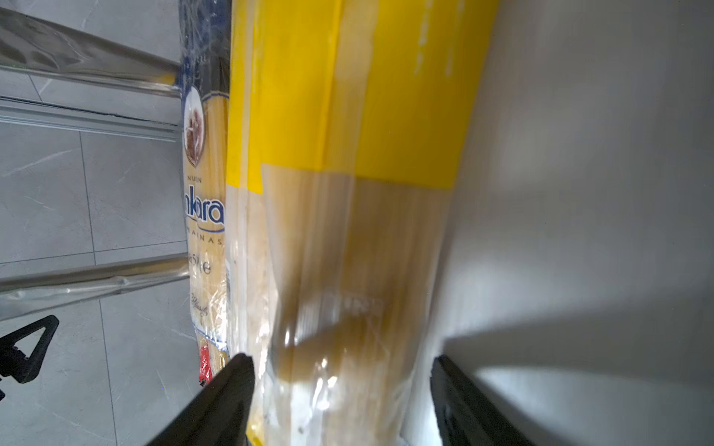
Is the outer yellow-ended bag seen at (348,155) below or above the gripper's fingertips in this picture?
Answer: above
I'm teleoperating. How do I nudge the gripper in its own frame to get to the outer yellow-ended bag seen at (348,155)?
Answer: 0.003m to the right, 0.071m up, 0.013m forward
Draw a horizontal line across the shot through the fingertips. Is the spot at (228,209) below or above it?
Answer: above
